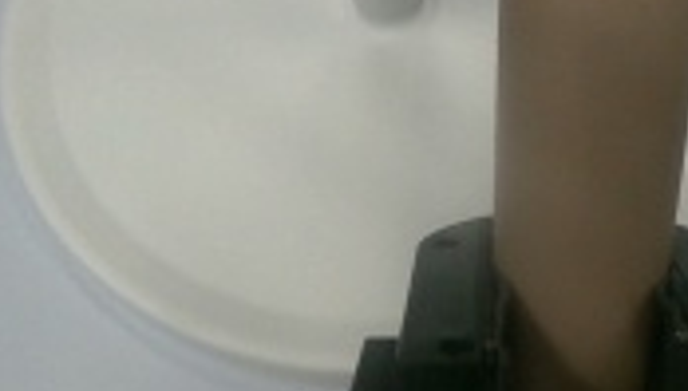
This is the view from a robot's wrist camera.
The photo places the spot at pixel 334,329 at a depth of 8 inches.
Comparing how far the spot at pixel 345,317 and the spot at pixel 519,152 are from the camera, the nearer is the spot at pixel 519,152.
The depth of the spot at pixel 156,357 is 8 inches.
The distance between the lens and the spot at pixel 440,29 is 9 inches.
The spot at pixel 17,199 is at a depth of 9 inches.
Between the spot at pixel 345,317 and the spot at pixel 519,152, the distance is 5 inches.
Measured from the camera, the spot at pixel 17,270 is 9 inches away.
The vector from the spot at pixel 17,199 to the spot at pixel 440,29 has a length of 5 inches.
